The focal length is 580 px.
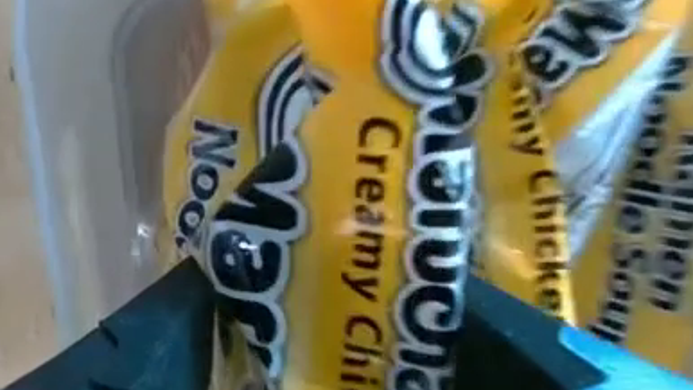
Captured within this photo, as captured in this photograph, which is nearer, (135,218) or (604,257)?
(604,257)

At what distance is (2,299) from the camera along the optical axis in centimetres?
16.7

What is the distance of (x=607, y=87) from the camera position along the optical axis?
0.107 metres

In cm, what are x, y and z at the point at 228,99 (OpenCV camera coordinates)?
(-2.0, -1.6, 9.8)

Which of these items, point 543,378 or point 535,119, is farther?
point 535,119

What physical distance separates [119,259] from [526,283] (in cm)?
12.5

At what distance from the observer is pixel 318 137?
8.2cm

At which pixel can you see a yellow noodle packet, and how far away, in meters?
(372, 195), 0.082 meters

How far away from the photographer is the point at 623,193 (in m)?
0.139

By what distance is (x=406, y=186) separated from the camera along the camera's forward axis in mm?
81

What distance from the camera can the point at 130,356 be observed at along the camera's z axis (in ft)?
0.212

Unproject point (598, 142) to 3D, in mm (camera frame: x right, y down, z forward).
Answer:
(45, -10, 112)

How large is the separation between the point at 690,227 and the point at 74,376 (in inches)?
4.77

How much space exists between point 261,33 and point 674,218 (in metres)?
0.095

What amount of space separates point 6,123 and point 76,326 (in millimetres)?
67

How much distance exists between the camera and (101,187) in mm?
169

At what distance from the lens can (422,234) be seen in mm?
81

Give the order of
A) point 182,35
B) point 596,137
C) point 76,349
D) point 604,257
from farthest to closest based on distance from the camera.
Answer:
point 182,35, point 604,257, point 596,137, point 76,349
